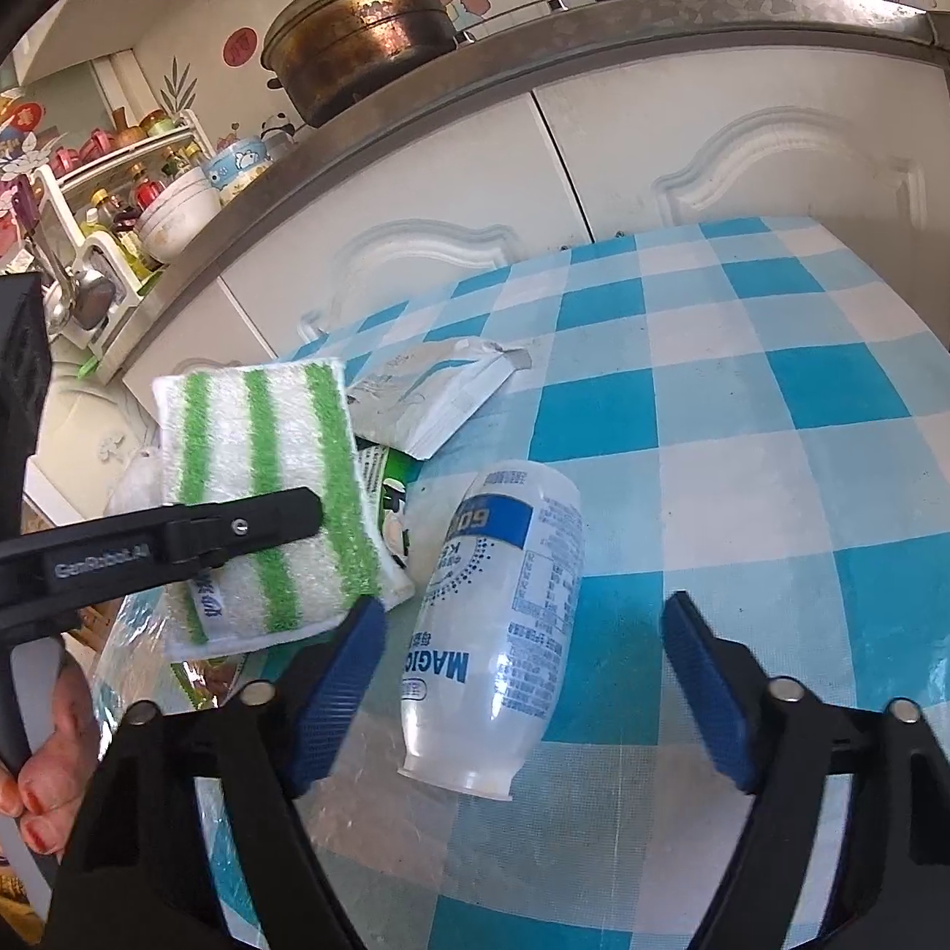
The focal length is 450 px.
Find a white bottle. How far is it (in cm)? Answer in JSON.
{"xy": [490, 638], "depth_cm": 10.1}
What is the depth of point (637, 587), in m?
0.139
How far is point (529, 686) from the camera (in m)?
0.099
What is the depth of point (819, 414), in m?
0.153
